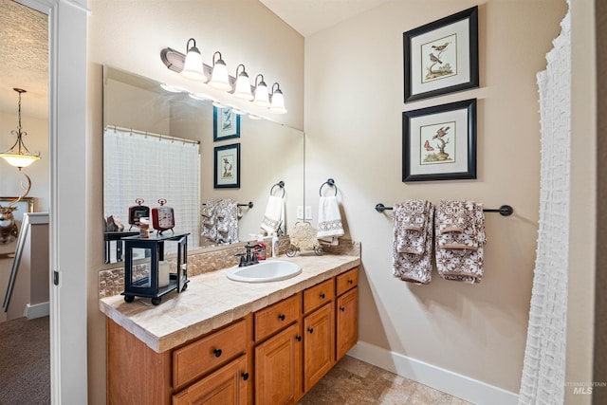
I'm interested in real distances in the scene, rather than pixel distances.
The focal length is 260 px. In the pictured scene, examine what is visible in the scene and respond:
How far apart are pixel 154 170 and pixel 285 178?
1.11 meters

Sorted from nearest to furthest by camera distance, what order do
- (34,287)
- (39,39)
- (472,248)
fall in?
1. (472,248)
2. (39,39)
3. (34,287)

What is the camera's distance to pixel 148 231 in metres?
1.27

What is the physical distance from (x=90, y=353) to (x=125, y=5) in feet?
5.62

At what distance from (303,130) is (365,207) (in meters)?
0.95

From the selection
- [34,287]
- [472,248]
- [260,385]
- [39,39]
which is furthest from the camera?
[34,287]

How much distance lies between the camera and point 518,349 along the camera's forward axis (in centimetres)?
159

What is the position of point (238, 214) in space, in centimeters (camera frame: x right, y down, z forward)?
(-49, 9, 200)

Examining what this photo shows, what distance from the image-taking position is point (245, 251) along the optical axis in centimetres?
196

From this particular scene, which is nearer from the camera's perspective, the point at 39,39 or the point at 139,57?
the point at 139,57

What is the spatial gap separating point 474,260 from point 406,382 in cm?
105

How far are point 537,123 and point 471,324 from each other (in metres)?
1.30

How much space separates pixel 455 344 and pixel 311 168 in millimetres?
1740

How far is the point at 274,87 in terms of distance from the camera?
2.18m

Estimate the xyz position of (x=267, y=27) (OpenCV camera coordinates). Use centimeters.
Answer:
(-29, -144, 216)

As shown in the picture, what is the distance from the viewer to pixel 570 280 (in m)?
0.39

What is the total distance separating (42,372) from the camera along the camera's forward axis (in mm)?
2000

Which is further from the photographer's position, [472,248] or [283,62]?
[283,62]

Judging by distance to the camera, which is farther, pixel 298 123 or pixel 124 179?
pixel 298 123

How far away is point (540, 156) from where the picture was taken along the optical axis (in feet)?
4.97

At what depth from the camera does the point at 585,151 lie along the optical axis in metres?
0.37

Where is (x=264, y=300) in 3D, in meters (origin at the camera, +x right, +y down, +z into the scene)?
(-0.19, 0.48, 1.30)

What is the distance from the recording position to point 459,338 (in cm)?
177
